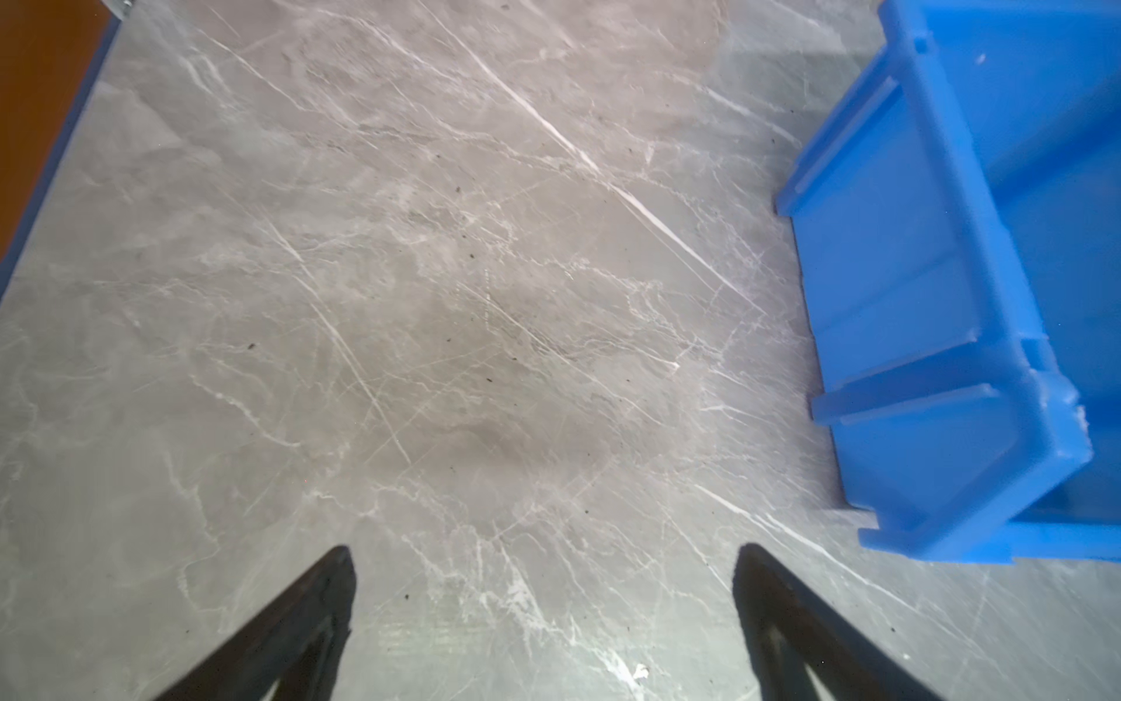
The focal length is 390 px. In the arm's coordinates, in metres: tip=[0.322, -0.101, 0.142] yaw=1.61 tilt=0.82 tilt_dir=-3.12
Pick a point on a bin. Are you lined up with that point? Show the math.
Bin: pixel (909, 303)
Spot straight below the gripper: (543, 531)
Offset right in the picture ≈ 0.166 m
Offset up in the picture ≈ 0.093 m
Picture right, in the arm's axes = (cos(yaw), sin(yaw)) = (cos(1.61), sin(1.61)) = (-0.039, 0.999)
Picture up, in the arm's axes = (-sin(yaw), cos(yaw)) = (-0.999, -0.039)
Move = offset right · picture right + offset up · picture up = 0.166 · (-0.039, 0.999) + 0.093 · (-0.999, -0.039) = (-0.099, 0.162) m
Target = tip + move = (0.322, -0.101) + (-0.099, 0.162) = (0.223, 0.061) m
Length of the move = √((-0.099)² + 0.162²) = 0.190 m
Lined up (within 0.02 m)? 0.190 ≥ 0.02, so no
